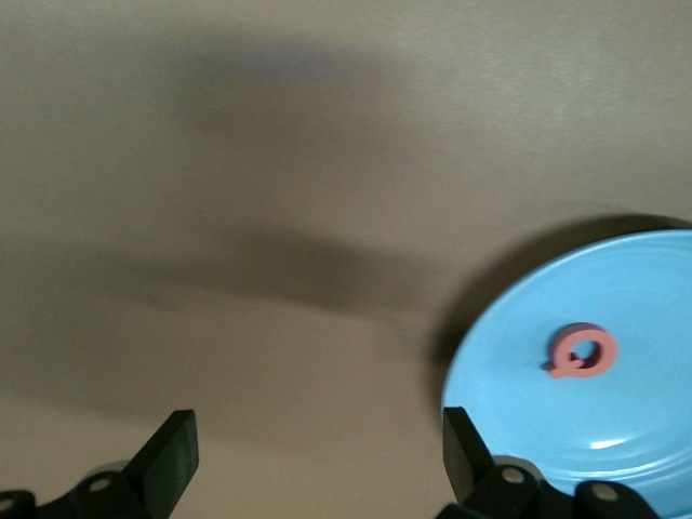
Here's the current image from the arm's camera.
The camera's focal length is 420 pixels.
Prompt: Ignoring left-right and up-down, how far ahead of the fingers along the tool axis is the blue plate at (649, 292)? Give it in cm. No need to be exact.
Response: About 6cm

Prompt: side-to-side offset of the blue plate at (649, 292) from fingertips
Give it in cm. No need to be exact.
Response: Right: 17cm

